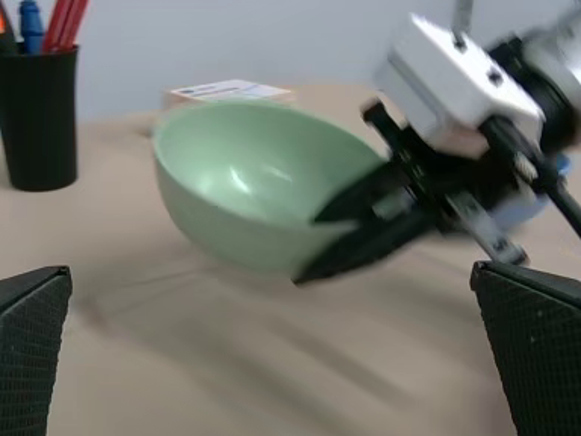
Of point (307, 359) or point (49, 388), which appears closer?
point (49, 388)

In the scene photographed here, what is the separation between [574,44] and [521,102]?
6.8 cm

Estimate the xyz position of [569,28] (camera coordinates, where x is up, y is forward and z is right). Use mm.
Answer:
(82, 273, 119)

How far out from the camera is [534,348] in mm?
88

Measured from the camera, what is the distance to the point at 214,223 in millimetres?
274

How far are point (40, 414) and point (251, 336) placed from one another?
9.86 inches

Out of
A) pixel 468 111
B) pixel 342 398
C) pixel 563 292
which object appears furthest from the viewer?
pixel 342 398

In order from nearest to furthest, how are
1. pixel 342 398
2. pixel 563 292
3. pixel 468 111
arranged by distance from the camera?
pixel 563 292 → pixel 468 111 → pixel 342 398

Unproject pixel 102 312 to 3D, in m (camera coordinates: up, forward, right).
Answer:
(-0.057, 0.346, -0.112)

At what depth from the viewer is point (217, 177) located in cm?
34.8

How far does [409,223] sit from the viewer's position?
265 mm

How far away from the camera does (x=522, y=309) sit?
91 millimetres

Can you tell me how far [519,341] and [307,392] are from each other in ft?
0.69

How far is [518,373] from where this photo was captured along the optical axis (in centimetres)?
9.3

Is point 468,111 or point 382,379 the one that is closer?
point 468,111

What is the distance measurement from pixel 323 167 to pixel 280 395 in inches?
5.32

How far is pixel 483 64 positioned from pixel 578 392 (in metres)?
0.17

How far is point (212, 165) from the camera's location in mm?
348

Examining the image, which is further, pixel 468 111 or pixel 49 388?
pixel 468 111

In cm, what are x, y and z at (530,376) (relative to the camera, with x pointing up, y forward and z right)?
(-2.3, 8.9, 3.4)

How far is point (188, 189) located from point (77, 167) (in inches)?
12.48

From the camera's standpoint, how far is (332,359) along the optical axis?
313 mm

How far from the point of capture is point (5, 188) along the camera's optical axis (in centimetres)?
52.5
